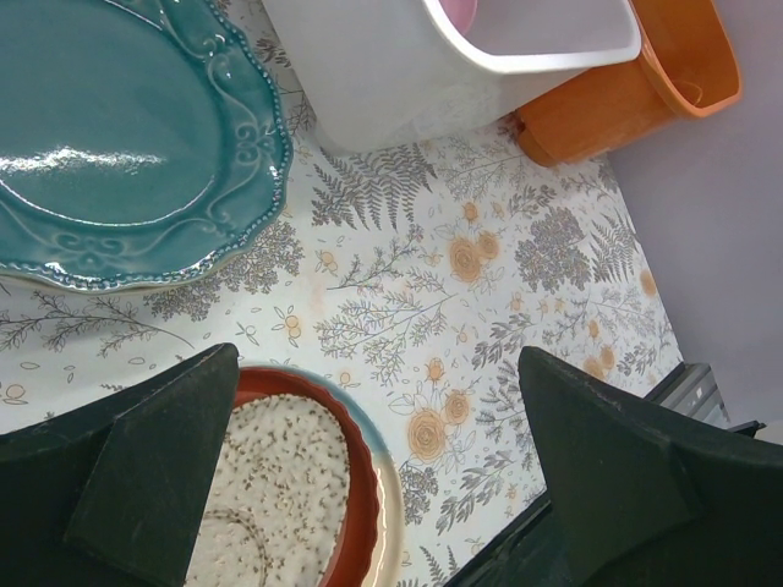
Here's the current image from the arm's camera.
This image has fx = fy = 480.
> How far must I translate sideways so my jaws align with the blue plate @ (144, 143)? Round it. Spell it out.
Left: thirteen centimetres
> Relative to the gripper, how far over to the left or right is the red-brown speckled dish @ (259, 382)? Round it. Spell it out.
Left: eight centimetres
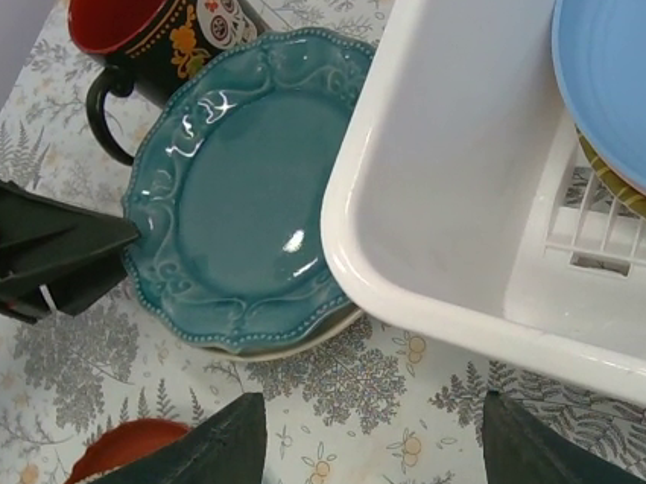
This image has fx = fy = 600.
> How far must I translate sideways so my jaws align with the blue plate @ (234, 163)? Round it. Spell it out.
Left: nine centimetres
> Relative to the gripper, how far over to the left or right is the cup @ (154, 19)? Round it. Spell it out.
Left: fourteen centimetres
